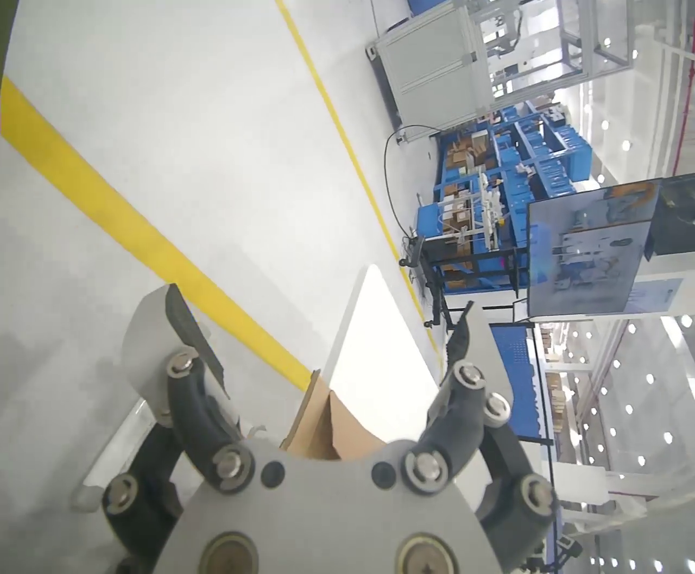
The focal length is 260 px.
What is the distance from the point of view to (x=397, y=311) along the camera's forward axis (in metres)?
0.505

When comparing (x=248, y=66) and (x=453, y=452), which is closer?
(x=453, y=452)

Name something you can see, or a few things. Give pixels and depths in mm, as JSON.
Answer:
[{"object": "carton", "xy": [319, 429], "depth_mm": 258}]

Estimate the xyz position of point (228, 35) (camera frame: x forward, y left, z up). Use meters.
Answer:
(0.934, 0.399, 0.989)

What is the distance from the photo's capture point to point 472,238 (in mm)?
2796

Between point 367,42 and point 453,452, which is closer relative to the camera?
point 453,452

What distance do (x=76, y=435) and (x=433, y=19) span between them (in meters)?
3.323

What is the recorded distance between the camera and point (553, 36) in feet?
7.407

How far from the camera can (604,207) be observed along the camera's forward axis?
1.745 meters

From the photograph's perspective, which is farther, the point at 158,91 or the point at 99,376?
the point at 158,91

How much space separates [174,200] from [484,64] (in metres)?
2.882

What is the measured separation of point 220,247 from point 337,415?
30.15 inches

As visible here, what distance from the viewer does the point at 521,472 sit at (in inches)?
2.69

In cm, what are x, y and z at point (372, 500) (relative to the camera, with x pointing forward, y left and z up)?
(5.3, -0.9, -4.4)

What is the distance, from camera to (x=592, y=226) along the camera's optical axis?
1.880 metres

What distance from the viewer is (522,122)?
15.060 ft

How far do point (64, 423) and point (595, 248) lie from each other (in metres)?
3.189

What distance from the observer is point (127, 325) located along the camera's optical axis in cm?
64.1
